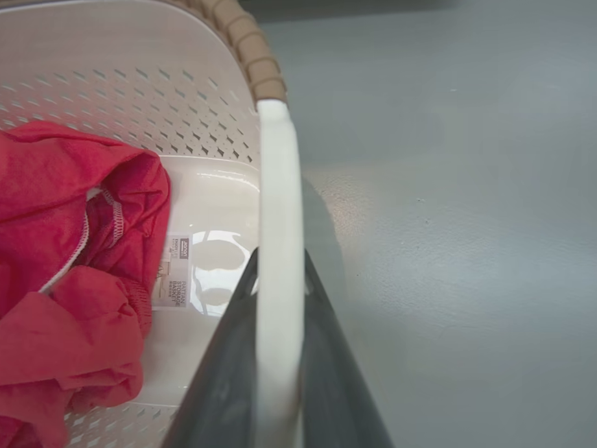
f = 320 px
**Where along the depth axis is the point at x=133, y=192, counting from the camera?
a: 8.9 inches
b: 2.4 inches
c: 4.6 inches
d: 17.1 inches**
a

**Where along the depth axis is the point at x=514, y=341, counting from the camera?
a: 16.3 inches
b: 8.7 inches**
b

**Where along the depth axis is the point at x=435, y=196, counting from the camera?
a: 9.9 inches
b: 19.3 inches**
a

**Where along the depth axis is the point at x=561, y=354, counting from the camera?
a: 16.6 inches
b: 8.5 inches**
b

